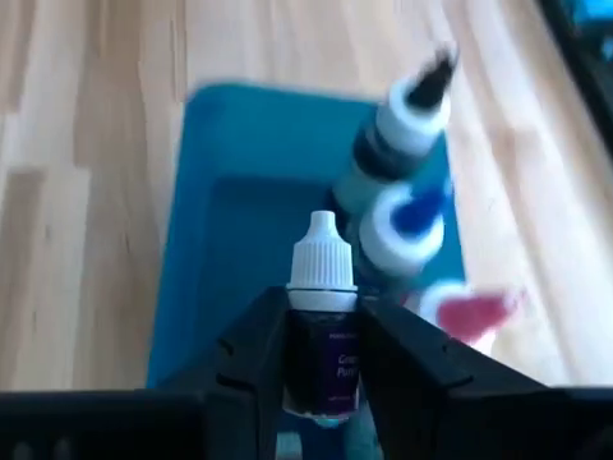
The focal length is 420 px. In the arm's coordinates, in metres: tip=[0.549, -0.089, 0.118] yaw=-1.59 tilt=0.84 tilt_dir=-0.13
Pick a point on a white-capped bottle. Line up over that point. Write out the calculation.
White-capped bottle: pixel (322, 321)
Spot straight below the gripper: (325, 301)
Error right in the picture ≈ -0.004 m
Error up in the picture ≈ -0.010 m
Picture right, in the arm's axes = (cos(yaw), sin(yaw)) = (cos(-1.59), sin(-1.59)) = (-0.019, -1.000)
Picture up, in the arm's axes = (-sin(yaw), cos(yaw)) = (1.000, -0.019)
Move = error right · picture right + error up · picture up = -0.004 · (-0.019, -1.000) + (-0.010) · (1.000, -0.019) = (-0.010, 0.004) m
Goal = tip + move = (0.549, -0.089) + (-0.010, 0.004) = (0.539, -0.085) m
Length of the move = √((-0.010)² + 0.004²) = 0.011 m
Lined up before the move (within 0.02 m)? 0.011 < 0.02, so yes
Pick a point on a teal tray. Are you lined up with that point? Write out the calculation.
Teal tray: pixel (240, 217)
Spot straight below the gripper: (325, 301)
Error right in the picture ≈ -0.024 m
Error up in the picture ≈ 0.082 m
Picture right, in the arm's axes = (cos(yaw), sin(yaw)) = (cos(-1.59), sin(-1.59)) = (-0.019, -1.000)
Picture up, in the arm's axes = (-sin(yaw), cos(yaw)) = (1.000, -0.019)
Move = error right · picture right + error up · picture up = -0.024 · (-0.019, -1.000) + 0.082 · (1.000, -0.019) = (0.082, 0.022) m
Goal = tip + move = (0.549, -0.089) + (0.082, 0.022) = (0.631, -0.067) m
Length of the move = √(0.082² + 0.022²) = 0.085 m
Lined up (within 0.02 m)? 0.085 ≥ 0.02, so no
